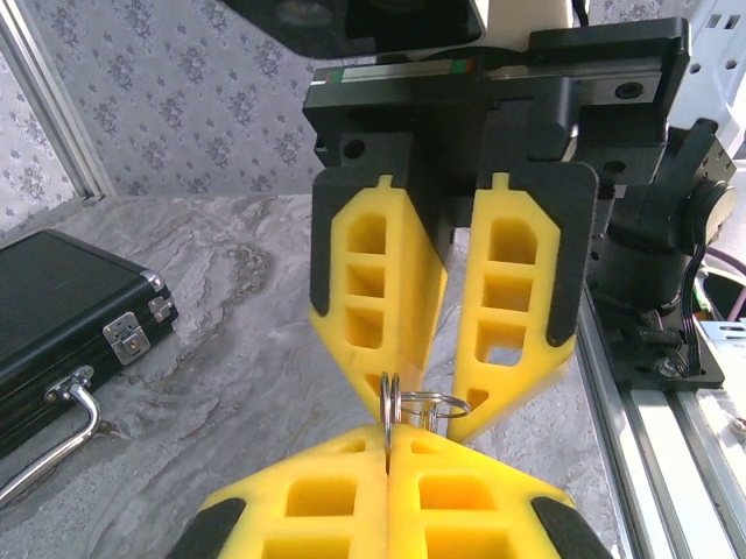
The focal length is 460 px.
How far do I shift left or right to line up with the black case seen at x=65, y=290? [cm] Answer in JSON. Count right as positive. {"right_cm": -26.5}
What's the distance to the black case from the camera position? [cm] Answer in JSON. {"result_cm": 37.7}
